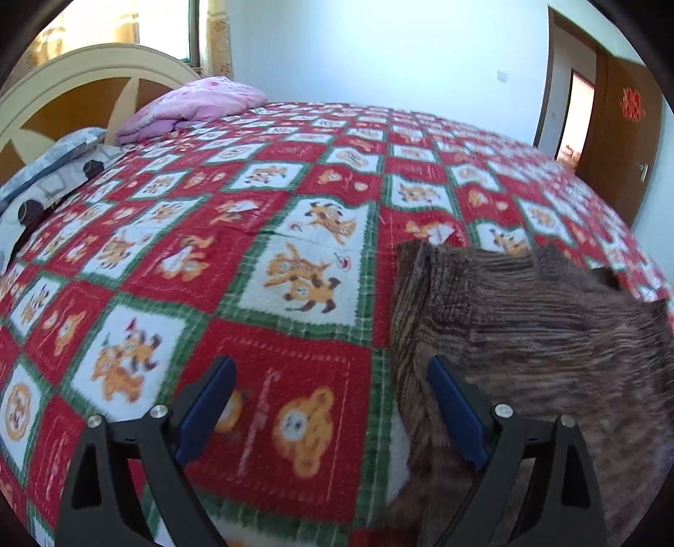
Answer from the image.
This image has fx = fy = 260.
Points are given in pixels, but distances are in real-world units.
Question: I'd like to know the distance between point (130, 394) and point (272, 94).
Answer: 2229 millimetres

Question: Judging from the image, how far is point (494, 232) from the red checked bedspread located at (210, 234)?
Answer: 268 millimetres

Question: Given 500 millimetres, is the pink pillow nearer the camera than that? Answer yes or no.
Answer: no

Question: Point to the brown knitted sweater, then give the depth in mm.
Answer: (525, 327), 129 millimetres

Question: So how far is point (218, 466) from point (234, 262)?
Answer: 133 millimetres

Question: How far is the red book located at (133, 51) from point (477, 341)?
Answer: can't see any red book

